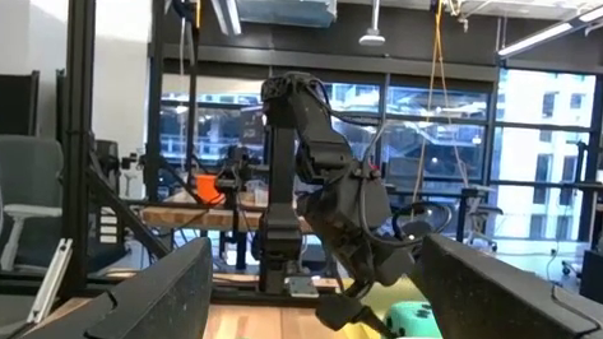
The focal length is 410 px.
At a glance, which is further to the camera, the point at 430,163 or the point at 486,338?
the point at 430,163

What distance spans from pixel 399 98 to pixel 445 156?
76.2cm

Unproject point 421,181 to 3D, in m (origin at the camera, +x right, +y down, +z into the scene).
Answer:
(1.222, 0.128, 4.321)

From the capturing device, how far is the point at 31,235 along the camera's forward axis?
194.6 cm

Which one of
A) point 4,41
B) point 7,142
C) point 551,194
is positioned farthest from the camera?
point 551,194

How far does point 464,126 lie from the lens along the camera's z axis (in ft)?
14.518

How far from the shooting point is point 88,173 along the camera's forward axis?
0.723 m

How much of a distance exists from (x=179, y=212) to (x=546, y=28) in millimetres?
3920

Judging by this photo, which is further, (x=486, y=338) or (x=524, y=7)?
(x=524, y=7)

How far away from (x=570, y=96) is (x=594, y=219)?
1590 mm

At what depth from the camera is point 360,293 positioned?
19.86 inches

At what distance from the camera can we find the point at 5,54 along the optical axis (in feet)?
11.265

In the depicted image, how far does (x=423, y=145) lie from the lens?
14.340ft

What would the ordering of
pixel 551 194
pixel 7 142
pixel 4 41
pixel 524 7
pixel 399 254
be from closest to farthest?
pixel 399 254 < pixel 7 142 < pixel 4 41 < pixel 524 7 < pixel 551 194

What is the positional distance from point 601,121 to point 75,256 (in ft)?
17.572

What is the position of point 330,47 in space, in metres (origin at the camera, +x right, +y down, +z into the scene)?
(0.293, -1.238, 4.331)

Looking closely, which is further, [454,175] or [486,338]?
[454,175]

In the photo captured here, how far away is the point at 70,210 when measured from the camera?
0.716 meters

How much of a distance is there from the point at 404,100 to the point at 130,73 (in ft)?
8.893

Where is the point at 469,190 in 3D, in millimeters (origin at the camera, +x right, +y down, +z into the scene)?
(1689, 215, 4246)

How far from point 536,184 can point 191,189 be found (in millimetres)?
3860

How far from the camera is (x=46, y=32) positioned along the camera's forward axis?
12.060 feet

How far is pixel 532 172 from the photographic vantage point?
4.498 metres
